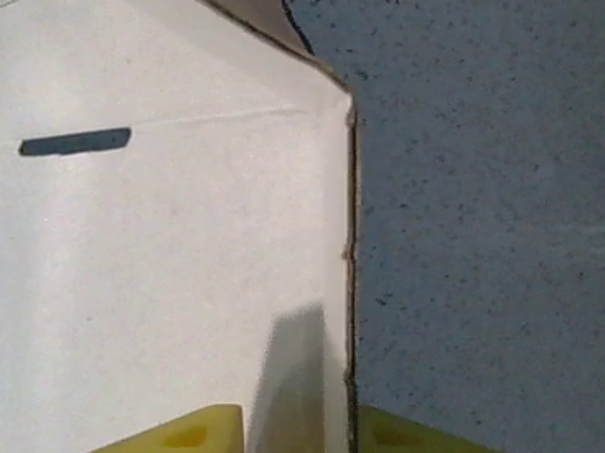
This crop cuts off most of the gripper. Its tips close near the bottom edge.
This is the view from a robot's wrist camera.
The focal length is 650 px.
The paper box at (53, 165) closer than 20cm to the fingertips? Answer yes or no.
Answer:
yes
